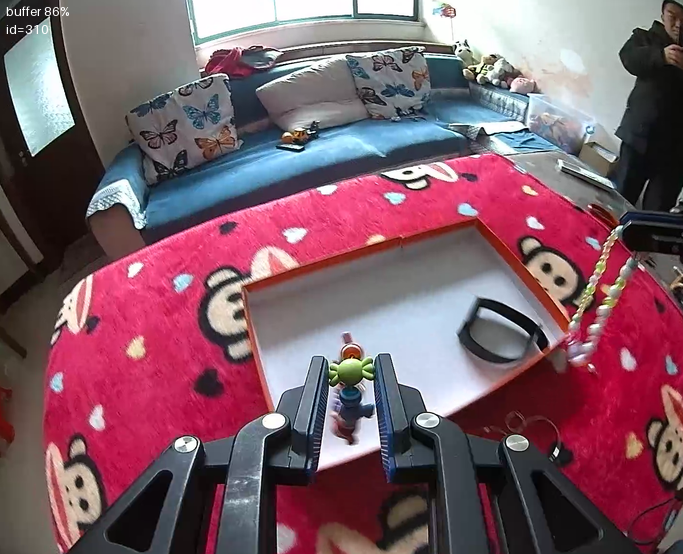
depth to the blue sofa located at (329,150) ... 129.3 cm.
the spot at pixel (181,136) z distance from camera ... 124.3 cm.
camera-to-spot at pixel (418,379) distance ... 24.8 cm.
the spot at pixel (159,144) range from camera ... 120.6 cm.
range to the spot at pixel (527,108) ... 142.4 cm.
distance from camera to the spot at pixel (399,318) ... 29.2 cm.
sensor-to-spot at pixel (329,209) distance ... 42.1 cm.
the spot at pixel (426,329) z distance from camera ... 28.1 cm.
